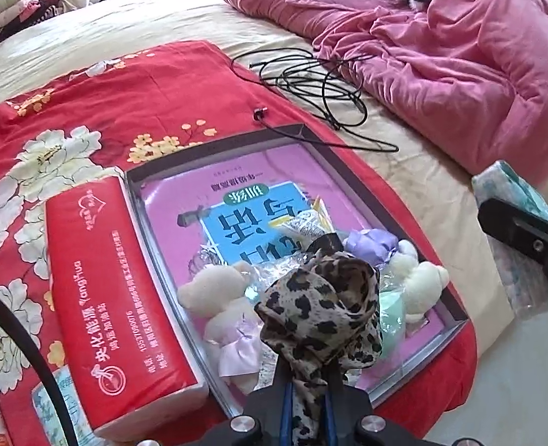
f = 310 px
1. Which has the larger distance to the camera, the long red tissue package at (111, 294) or the leopard-print scrunchie at (323, 304)?
the long red tissue package
2. Calculate the distance from the pink duvet at (464, 57) to the leopard-print scrunchie at (323, 304).
It's about 0.55m.
3. What's the camera's distance to the pink duvet at (464, 57)?
Close to 0.42m.
